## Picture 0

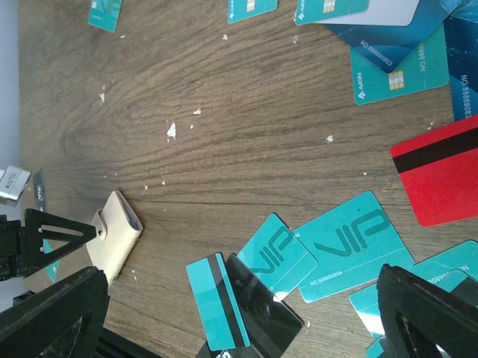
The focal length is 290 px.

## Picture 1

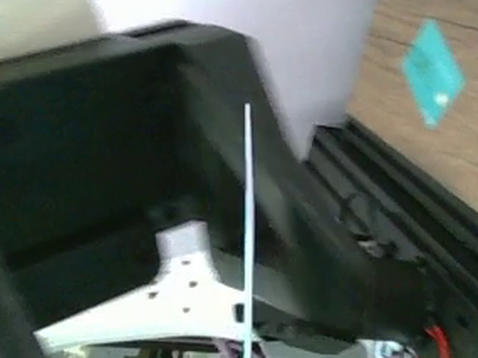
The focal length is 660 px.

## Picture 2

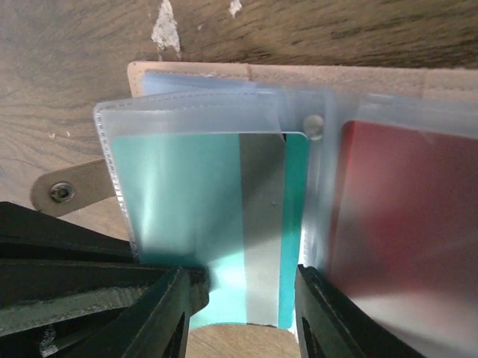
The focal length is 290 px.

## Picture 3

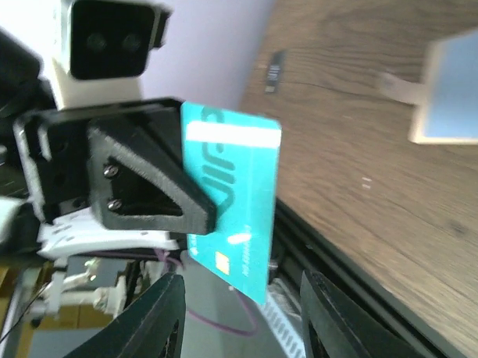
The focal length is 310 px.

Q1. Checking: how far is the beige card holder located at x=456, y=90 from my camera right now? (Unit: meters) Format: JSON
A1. {"value_m": 0.282}

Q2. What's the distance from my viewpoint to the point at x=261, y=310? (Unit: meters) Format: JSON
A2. {"value_m": 0.485}

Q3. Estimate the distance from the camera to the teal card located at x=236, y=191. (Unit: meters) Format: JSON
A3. {"value_m": 0.130}

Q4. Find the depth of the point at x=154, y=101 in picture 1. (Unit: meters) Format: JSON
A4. {"value_m": 0.169}

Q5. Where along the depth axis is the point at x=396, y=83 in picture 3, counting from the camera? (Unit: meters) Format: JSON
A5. {"value_m": 0.342}

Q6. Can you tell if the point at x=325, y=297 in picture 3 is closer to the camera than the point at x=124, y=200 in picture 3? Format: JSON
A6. {"value": true}

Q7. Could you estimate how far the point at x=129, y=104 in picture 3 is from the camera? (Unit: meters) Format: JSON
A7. {"value_m": 0.183}

